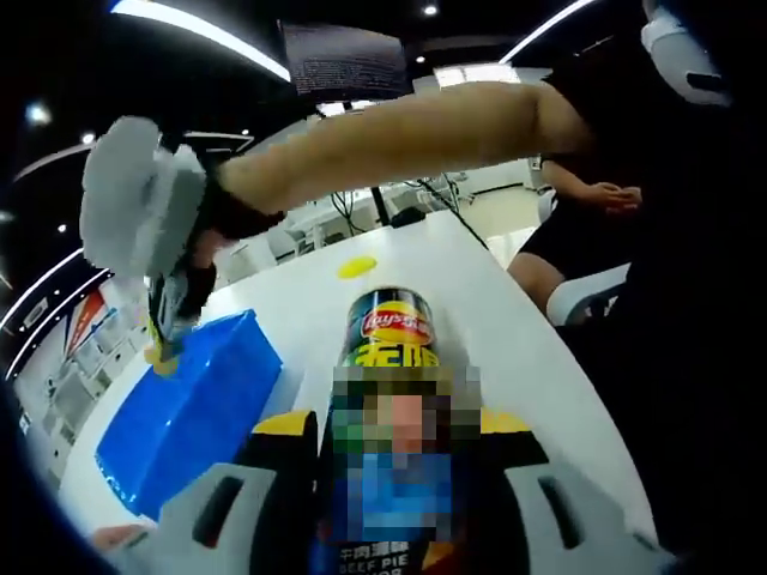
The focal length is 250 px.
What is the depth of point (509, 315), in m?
0.212
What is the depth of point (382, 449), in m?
0.074
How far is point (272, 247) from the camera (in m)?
4.547
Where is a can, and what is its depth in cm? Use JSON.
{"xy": [390, 328], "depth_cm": 13.4}
